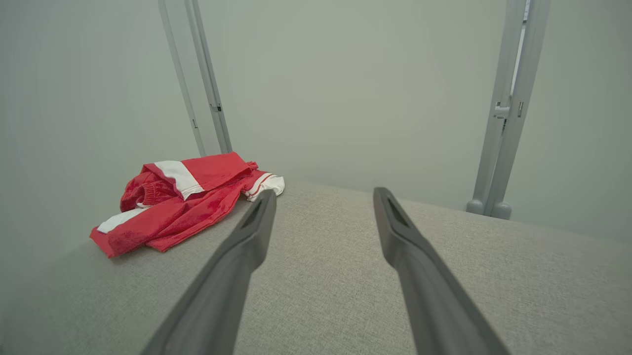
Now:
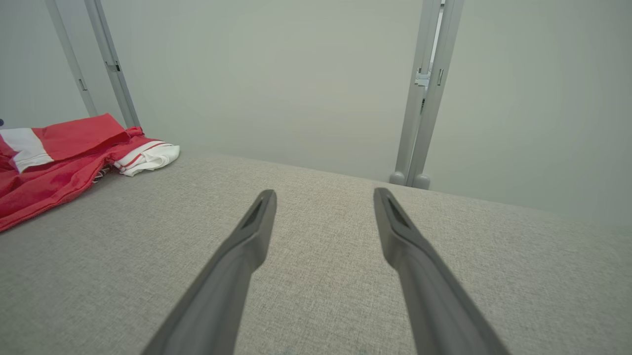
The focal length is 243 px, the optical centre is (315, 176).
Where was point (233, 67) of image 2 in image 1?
[316, 106]
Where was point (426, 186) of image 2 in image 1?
[507, 215]
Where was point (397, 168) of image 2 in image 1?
[475, 197]
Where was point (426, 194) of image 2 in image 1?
[517, 226]
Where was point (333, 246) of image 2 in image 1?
hidden
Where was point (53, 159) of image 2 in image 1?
[204, 189]
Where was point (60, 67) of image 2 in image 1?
[180, 111]
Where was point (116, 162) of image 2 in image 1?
[247, 192]
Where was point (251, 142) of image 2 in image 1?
[328, 170]
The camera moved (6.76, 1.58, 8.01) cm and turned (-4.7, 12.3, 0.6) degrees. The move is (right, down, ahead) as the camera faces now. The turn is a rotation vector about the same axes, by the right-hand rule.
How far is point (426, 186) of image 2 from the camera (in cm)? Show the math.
Same point in image 1: (507, 215)
Lens distortion: small
Without the rotation = (507, 215) rotated by (4.7, -12.3, -0.6) degrees = (433, 190)
Disparity in x = 433 - 426 = 7 px, too small to triangulate
Depth ≈ 67.2 cm
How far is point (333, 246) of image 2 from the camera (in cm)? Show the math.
Same point in image 1: hidden, so can't triangulate
Depth ≈ 23.8 cm
